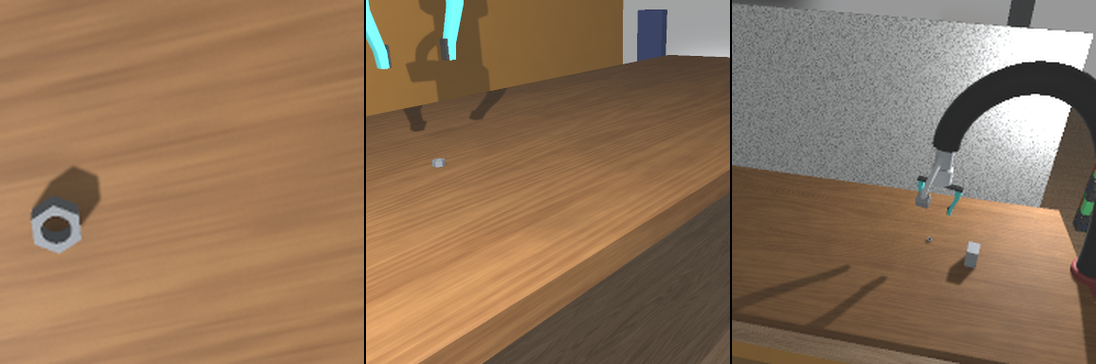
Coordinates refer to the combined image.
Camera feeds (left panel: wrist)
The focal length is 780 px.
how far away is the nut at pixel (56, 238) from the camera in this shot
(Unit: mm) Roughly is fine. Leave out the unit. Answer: 213
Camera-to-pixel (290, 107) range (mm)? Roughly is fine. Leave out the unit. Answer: 212
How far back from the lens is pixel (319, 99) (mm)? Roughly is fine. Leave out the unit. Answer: 212
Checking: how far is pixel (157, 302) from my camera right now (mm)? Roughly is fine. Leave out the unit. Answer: 232
